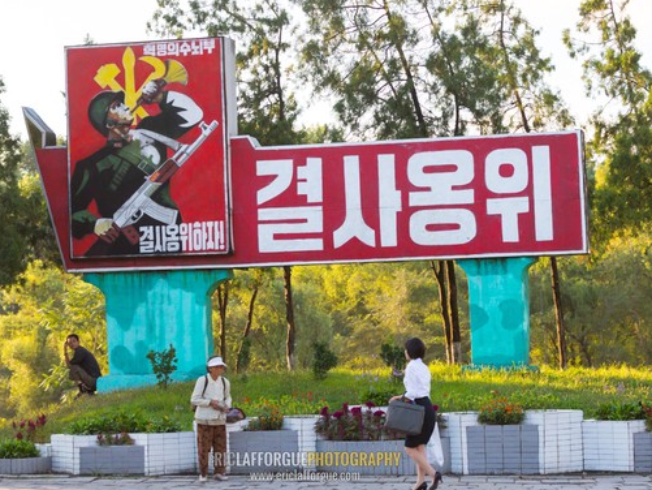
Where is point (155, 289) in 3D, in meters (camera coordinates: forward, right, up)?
(28.21, -3.84, -1.01)

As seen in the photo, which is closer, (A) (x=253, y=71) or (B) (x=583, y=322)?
(A) (x=253, y=71)

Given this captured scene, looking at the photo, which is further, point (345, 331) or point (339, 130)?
point (345, 331)

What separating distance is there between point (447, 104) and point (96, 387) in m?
14.2

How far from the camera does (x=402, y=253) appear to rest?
27.5 metres

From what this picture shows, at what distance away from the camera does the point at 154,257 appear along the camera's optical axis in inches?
1099

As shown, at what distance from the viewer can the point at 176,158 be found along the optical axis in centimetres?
2760

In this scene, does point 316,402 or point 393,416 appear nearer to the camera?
point 393,416

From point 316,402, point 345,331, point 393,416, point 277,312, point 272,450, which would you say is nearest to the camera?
point 393,416

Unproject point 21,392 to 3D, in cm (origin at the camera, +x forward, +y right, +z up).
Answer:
(6159, -1499, -727)

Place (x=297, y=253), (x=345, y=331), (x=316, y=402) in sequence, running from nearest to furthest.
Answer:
(x=316, y=402), (x=297, y=253), (x=345, y=331)

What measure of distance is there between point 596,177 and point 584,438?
84.1 ft

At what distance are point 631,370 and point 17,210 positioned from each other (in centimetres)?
1551

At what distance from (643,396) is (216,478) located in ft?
28.6

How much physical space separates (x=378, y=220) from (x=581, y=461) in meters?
10.8

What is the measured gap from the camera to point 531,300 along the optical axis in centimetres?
5559

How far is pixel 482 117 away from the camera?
36228 millimetres

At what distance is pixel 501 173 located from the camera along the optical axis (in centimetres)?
2738

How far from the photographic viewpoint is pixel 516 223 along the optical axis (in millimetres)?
27296

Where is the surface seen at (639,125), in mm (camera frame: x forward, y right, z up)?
(35268, 8758, 3325)

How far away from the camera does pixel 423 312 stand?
6123cm

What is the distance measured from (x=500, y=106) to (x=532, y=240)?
999cm

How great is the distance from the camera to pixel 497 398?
61.5 ft
